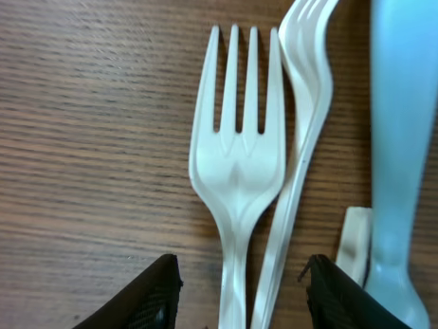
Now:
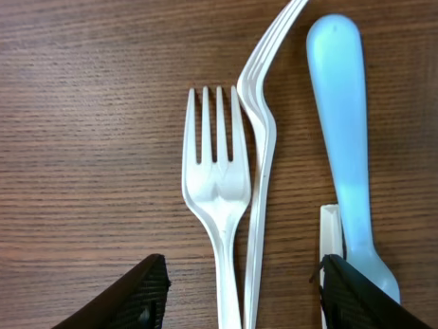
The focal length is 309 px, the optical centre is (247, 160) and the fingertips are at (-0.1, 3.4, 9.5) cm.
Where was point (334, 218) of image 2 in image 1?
[363, 225]
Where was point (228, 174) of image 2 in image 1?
[256, 151]
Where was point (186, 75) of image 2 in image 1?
[210, 2]
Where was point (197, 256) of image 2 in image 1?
[179, 246]
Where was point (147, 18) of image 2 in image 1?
out of view
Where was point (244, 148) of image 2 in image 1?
[281, 117]
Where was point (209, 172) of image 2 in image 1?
[230, 144]
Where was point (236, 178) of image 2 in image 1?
[266, 158]
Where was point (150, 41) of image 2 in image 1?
out of view
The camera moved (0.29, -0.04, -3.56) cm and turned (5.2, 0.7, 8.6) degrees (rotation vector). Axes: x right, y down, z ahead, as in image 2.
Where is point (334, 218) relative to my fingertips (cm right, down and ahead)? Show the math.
Match in image 1: (363, 225)
Lens distortion: small
Corrected for the turn = (363, 225) rotated by (-5.2, -0.7, -8.6) degrees = (372, 236)
Parallax in x = 372 - 334 = 38 px
Pixels from centre = 372 - 247 = 125 px
Depth = (focal length · move right - pixels from centre · move ahead) / parallax = (309 · 0.29 - 125 · (-3.56)) / 38 = (89.61 - (-445)) / 38 = 534.61 / 38 = 14.1 cm
Right of the camera = (x - centre x) · depth / focal length = (334 - 247) · 14.1 / 309 = 4.0 cm
Down from the camera = (y - centre y) · depth / focal length = (218 - 160) · 14.1 / 309 = 2.6 cm
Offset = (right, down, depth) - fingertips = (4.0, 2.6, 14.1) - (-0.1, 3.4, 9.5) = (4.1, -0.8, 4.6) cm
Would closing now pinch that exact spot? no
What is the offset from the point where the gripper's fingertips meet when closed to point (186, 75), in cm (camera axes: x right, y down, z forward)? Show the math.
Match in image 1: (210, 2)
Lens distortion: small
Corrected for the turn = (210, 2) rotated by (-5.2, -0.7, -8.6) degrees = (187, 43)
Parallax in y = 43 - 75 = -32 px
Pixels from centre = 43 - 160 = -117 px
Depth = (focal length · move down - pixels from centre · move ahead) / parallax = (309 · (-0.04) - (-117) · (-3.56)) / (-32) = (-12.36 - 416.52) / (-32) = -428.88 / (-32) = 13.4 cm
Right of the camera = (x - centre x) · depth / focal length = (186 - 247) · 13.4 / 309 = -2.6 cm
Down from the camera = (y - centre y) · depth / focal length = (75 - 160) · 13.4 / 309 = -3.7 cm
Offset = (right, down, depth) - fingertips = (-2.6, -3.7, 13.4) - (-0.1, 3.4, 9.5) = (-2.5, -7.1, 3.9) cm
Would closing now pinch that exact spot? no
